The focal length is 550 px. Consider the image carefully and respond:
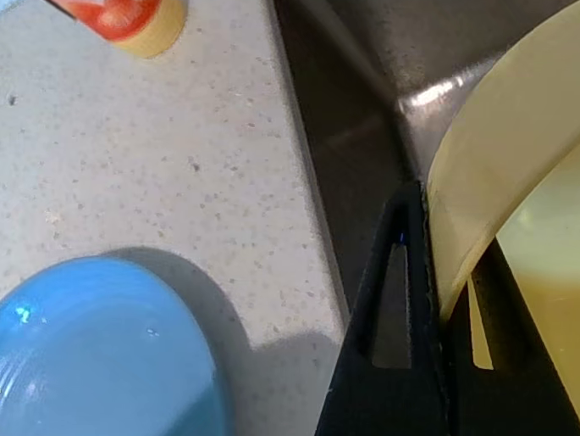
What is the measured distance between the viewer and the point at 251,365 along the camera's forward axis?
26.5 centimetres

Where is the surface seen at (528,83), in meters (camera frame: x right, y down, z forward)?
(0.044, -0.025, 0.095)

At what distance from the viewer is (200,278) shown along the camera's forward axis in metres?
0.299

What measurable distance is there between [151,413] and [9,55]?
0.367 m

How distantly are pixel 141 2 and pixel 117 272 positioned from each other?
16.3cm

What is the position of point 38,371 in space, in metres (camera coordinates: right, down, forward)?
(-0.139, 0.087, 0.331)

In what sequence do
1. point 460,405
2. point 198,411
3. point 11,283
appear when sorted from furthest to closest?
point 11,283
point 198,411
point 460,405

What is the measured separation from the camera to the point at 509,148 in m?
0.087

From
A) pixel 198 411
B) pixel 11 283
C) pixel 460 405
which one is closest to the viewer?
pixel 460 405

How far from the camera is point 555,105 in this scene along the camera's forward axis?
0.271 ft

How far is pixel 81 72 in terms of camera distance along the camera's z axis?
0.435 metres

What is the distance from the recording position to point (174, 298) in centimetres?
27.7

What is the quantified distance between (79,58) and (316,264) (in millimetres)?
282

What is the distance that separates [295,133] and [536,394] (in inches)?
9.51

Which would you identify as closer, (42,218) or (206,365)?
(206,365)

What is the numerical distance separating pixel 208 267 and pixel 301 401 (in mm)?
90

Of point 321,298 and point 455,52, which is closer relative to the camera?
point 321,298

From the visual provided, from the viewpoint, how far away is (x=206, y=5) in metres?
0.376

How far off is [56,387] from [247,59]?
0.214m

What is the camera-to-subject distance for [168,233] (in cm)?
32.4

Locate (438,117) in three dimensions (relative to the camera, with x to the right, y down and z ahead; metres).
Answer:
(0.131, -0.088, 0.467)

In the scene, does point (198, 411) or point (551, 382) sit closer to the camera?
point (551, 382)

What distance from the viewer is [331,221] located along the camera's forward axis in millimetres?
283
